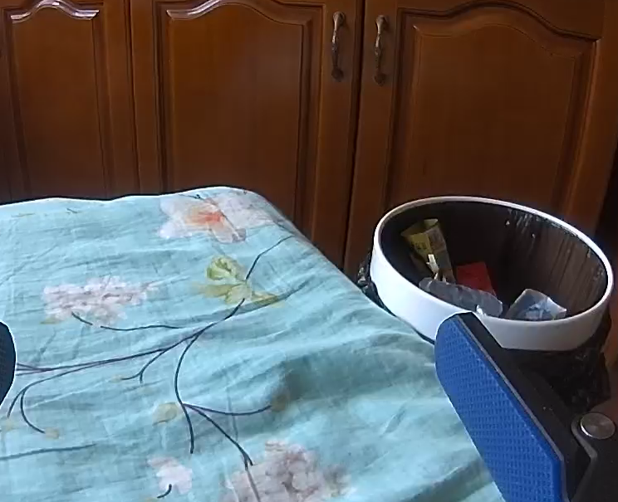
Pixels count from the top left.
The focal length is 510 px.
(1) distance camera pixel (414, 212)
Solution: ~448 mm
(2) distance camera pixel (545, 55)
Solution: ~721 mm
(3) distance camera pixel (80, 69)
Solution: ~941 mm
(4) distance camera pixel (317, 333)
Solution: ~322 mm
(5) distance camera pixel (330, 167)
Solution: ~888 mm
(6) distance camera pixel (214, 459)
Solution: ~235 mm
